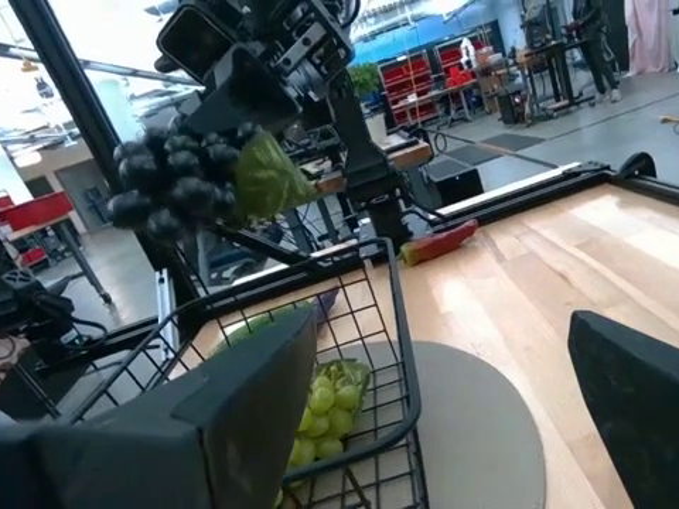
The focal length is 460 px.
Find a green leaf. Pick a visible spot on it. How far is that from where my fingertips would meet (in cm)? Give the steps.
Where the fingertips would meet: pixel (451, 330), depth ≈ 10.9 cm
Green leaf: pixel (269, 168), depth ≈ 26.7 cm
Ahead = object depth - fingertip depth = 26.7 - 10.9 = 15.8 cm
Right of the fingertips ≈ -9.2 cm
Down from the fingertips ≈ -6.8 cm
Straight-line distance = √(ahead² + right² + down²) = √(15.8² + (-9.2)² + (-6.8)²) = 19.5 cm
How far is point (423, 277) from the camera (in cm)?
65.9
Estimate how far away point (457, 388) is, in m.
0.400
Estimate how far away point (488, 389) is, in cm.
38.5
